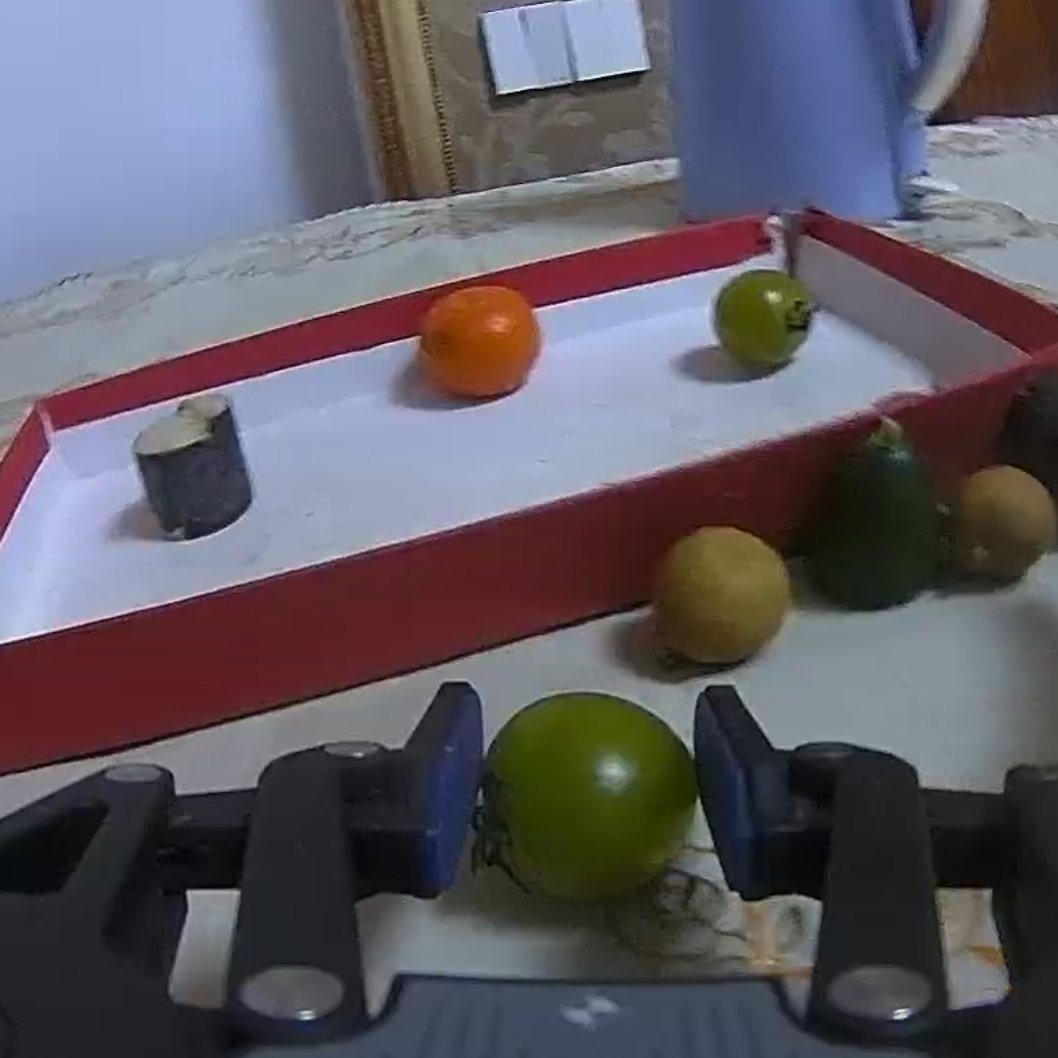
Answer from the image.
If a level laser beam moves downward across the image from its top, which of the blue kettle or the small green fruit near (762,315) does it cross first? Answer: the blue kettle
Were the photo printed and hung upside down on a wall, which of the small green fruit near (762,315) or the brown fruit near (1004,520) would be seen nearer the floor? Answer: the small green fruit
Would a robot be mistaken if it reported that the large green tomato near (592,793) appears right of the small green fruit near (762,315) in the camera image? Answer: yes
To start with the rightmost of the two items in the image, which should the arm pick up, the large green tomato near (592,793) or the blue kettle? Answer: the blue kettle
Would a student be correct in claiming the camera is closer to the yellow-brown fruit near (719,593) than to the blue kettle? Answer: yes
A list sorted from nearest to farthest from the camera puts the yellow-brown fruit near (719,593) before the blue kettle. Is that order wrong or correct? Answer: correct
